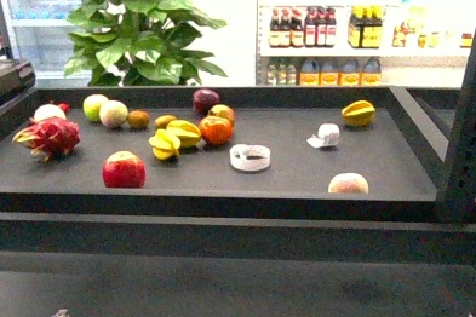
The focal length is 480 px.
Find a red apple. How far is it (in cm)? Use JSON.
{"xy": [122, 168], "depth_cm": 106.6}
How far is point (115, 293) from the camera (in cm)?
79.4
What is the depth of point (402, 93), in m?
1.452
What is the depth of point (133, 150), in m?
1.309
